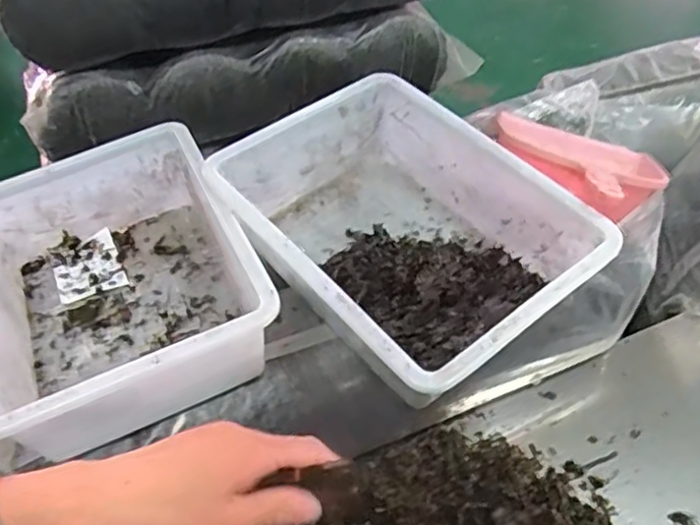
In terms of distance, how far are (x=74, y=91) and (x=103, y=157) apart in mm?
485

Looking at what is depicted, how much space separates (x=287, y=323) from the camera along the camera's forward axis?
723mm

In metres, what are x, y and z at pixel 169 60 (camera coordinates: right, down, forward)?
(-0.337, -0.377, 1.234)

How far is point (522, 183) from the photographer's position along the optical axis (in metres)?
0.74

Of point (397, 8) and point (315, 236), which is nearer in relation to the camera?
point (315, 236)

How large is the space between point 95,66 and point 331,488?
868 mm

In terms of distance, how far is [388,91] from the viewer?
2.683 feet

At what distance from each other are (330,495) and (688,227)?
0.64 m

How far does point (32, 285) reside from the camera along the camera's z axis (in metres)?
0.81

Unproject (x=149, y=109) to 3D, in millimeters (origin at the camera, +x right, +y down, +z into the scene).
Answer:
(-379, -289, 1250)

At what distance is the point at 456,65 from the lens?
1419 mm

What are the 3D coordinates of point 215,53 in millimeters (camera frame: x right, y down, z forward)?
(-253, -393, 1247)

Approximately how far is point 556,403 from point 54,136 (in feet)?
3.25

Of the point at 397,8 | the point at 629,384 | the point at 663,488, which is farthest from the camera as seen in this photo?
the point at 397,8

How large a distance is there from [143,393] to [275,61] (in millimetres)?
870

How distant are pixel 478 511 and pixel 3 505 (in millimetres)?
536

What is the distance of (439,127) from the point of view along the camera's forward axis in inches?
31.88

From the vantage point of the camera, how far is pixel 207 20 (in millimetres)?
1208

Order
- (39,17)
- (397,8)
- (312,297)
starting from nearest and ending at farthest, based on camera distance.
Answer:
(312,297) → (39,17) → (397,8)

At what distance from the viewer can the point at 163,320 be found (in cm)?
73.9

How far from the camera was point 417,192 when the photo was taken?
0.85 meters

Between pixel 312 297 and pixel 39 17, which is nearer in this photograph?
pixel 312 297

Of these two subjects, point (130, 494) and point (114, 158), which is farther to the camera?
point (114, 158)
